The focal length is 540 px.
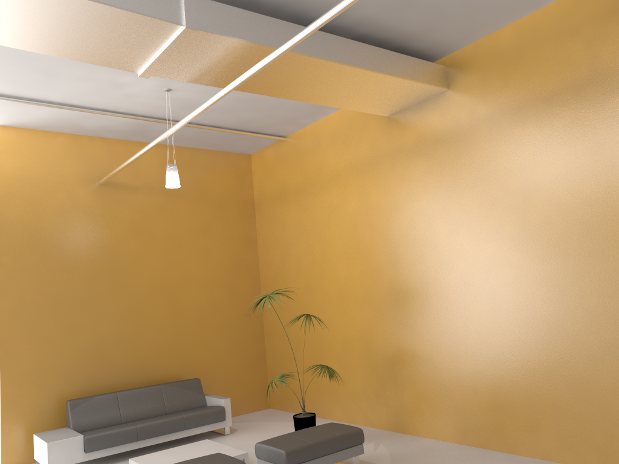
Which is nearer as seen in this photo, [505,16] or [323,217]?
[505,16]

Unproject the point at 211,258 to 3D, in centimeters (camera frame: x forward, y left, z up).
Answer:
(896, 163, -45)

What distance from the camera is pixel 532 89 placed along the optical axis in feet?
18.0

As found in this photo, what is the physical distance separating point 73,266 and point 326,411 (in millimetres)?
4236

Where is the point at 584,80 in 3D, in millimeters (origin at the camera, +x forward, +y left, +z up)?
(5077, -2602, 1434)

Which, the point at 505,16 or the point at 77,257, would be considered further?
the point at 77,257

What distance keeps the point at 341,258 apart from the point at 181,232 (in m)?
2.73

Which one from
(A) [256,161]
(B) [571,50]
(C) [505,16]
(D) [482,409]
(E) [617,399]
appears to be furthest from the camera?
(A) [256,161]

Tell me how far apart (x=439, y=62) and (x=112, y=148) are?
4.97 m

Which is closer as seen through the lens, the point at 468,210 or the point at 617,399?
the point at 617,399

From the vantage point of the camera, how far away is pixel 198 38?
4.47 meters

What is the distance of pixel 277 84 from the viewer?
5601mm

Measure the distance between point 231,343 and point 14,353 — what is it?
3.22 metres

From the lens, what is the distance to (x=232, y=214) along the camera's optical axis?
30.6ft

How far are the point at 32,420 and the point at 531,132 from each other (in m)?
7.01

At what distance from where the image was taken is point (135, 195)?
27.3 ft

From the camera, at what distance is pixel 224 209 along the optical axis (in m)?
9.25

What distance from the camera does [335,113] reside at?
7.93 meters

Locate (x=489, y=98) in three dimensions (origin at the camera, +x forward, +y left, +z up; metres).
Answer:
(5.88, -1.98, 1.47)

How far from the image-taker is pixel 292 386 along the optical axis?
8697 millimetres

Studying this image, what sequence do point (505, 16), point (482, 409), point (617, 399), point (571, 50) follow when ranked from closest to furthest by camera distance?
point (617, 399), point (571, 50), point (505, 16), point (482, 409)

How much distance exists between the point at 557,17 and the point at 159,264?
628cm

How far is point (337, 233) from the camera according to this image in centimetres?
786
